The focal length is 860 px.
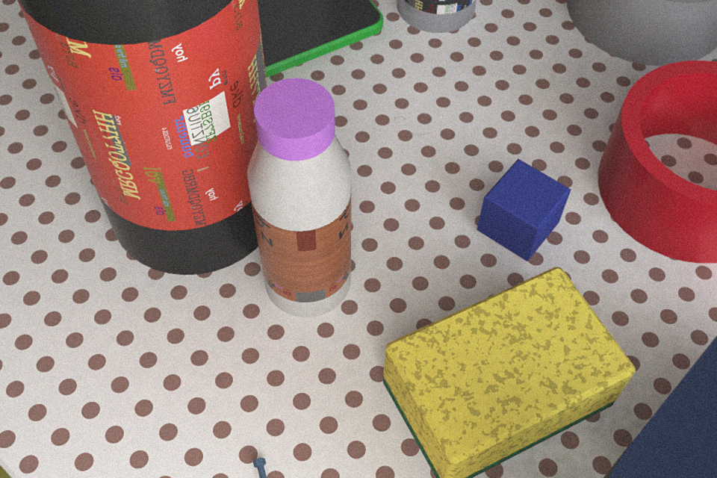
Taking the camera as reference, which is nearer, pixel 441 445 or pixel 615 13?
pixel 441 445

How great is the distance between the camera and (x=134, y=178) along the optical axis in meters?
0.360

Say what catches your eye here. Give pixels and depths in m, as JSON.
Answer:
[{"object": "sponge", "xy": [504, 375], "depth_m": 0.356}, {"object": "bottle", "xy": [301, 199], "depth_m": 0.335}]

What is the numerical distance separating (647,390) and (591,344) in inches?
2.03

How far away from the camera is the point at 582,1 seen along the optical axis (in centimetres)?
50.7

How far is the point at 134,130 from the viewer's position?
0.333 m

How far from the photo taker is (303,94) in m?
0.322

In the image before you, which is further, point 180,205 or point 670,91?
point 670,91

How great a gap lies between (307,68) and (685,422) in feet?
1.261

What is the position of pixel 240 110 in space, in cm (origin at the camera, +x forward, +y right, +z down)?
(35.1, -4.9, -5.3)

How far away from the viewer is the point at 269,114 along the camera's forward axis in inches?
12.46

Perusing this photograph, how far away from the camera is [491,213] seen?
42.1 cm

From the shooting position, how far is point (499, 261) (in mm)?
431

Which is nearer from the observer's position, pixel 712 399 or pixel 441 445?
pixel 712 399

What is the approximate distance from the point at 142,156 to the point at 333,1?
0.722 ft

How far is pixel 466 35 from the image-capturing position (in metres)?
0.519

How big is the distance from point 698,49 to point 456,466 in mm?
303

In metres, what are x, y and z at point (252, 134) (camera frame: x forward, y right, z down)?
(0.371, -0.046, -0.045)
